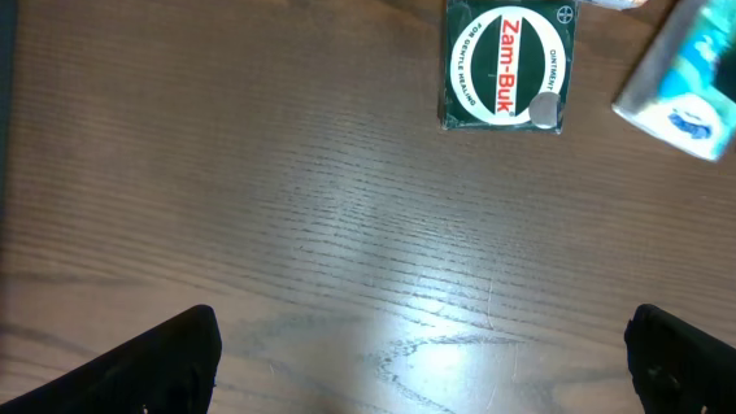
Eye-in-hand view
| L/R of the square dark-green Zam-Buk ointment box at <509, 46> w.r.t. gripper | right |
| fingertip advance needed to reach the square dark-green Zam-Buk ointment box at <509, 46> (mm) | 137 |
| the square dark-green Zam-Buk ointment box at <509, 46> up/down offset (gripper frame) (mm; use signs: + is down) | -42 |
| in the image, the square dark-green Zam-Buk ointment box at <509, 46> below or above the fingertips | above |
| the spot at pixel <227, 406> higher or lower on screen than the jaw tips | lower |
